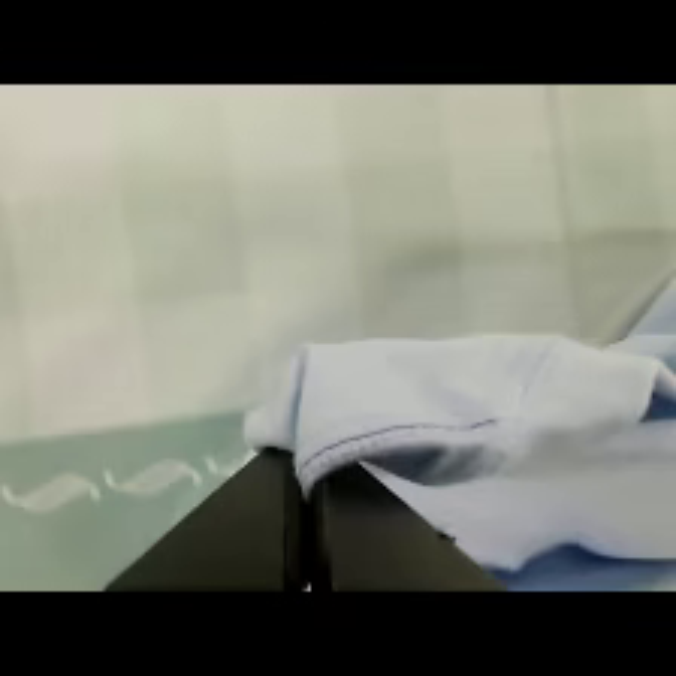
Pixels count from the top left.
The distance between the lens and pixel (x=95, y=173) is 0.245 metres.
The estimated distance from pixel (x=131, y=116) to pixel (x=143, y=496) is 0.129 metres.
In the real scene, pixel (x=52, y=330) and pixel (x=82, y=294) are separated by 0.016 metres, point to point.
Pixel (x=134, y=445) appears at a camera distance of 0.247 metres.
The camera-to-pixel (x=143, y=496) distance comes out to 0.247 metres.
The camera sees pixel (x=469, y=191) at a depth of 0.258 metres.
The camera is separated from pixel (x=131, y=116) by 0.246 metres.
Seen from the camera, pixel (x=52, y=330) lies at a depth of 0.245 metres.
